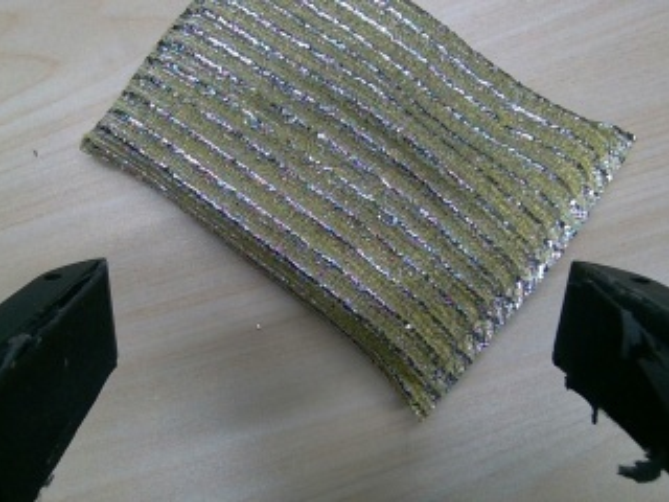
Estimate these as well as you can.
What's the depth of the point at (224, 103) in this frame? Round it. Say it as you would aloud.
Fourteen centimetres
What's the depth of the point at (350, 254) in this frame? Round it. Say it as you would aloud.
Thirteen centimetres
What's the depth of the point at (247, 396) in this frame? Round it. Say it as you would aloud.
Thirteen centimetres
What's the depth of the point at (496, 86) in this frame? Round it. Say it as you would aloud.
Fourteen centimetres
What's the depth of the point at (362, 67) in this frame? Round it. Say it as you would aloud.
Fourteen centimetres
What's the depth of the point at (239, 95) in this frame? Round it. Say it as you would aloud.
Fourteen centimetres
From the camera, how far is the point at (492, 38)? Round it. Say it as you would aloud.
Fifteen centimetres
